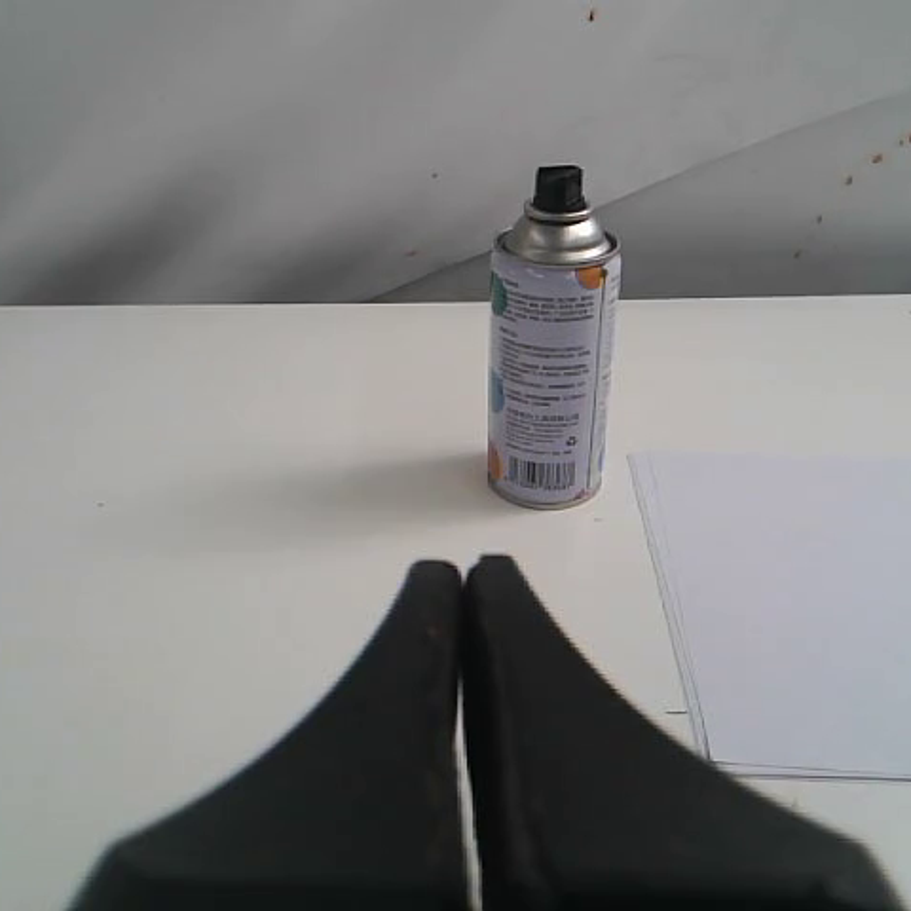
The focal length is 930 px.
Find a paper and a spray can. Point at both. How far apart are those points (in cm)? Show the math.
Paper: at (866, 608), depth: about 40.1 cm
Spray can: at (553, 359), depth: about 43.7 cm
Offset across the image: about 16.8 cm
Depth offset = 43.7 - 40.1 = 3.6 cm
Distance = sqrt(offset across the image^2 + depth offset^2) = sqrt(16.8^2 + 3.6^2) = 17.2 cm
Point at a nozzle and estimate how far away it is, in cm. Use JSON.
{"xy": [557, 186], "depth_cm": 41.7}
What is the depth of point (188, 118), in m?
0.72
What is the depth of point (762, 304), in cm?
68.5
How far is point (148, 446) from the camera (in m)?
0.53
